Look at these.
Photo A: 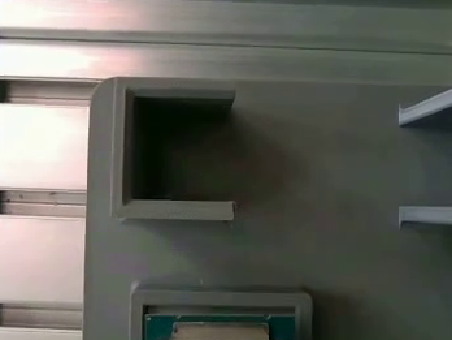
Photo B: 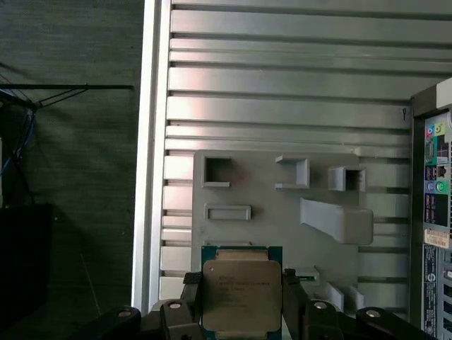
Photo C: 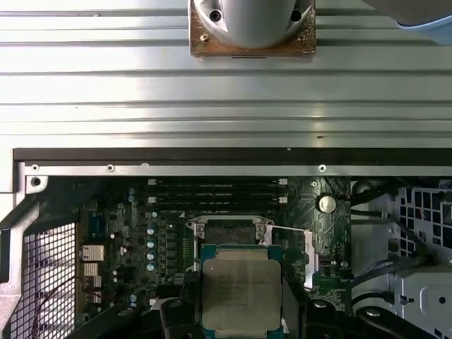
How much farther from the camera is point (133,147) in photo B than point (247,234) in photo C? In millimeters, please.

912 mm

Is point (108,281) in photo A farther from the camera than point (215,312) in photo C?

yes

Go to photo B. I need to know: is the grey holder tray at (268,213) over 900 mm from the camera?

no

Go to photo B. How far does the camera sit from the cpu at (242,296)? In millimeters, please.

150 mm

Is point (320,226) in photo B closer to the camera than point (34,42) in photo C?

yes

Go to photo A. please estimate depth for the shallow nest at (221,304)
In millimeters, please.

163 mm

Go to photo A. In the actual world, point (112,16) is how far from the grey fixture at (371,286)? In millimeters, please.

132 mm

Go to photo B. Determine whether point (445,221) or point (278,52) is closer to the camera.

point (445,221)

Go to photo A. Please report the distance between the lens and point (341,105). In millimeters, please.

183 mm

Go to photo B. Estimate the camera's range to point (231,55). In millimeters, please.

380 mm

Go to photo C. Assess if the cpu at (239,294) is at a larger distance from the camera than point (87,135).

no

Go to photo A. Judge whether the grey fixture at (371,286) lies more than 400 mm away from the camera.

no

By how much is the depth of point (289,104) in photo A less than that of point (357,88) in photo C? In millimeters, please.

176 mm

